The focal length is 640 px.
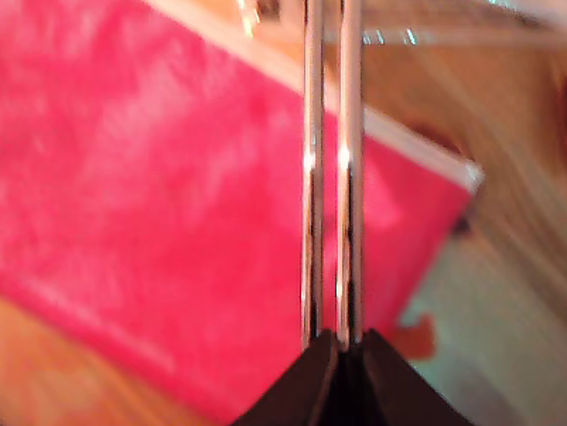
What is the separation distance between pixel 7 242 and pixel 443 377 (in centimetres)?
21.6

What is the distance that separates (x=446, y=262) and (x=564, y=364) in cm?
7.7

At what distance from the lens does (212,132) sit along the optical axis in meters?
0.324

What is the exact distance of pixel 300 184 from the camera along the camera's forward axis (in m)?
0.320

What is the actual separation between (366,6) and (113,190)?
16.0 cm

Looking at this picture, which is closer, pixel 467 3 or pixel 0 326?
pixel 0 326

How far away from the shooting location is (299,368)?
111mm

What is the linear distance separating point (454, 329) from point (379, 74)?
0.445ft

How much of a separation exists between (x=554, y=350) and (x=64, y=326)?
0.236m

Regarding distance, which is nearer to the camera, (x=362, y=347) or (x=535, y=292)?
(x=362, y=347)

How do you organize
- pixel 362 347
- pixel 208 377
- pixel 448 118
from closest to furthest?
pixel 362 347 → pixel 208 377 → pixel 448 118

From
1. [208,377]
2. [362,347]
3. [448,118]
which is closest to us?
[362,347]

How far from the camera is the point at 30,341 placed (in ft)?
1.005

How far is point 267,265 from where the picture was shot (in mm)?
313

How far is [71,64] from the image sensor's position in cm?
32.9

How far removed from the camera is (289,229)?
1.036 feet

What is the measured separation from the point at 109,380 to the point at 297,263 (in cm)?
10.1

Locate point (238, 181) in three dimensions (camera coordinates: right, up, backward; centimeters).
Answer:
(-2.2, 1.5, -31.9)

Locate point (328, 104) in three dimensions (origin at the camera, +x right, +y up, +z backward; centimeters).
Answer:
(2.3, 5.6, -32.8)

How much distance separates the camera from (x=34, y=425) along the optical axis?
300 mm

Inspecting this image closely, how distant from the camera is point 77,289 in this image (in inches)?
12.19

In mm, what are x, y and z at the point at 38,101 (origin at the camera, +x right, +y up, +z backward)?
(-118, 54, -325)

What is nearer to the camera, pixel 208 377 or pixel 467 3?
pixel 208 377
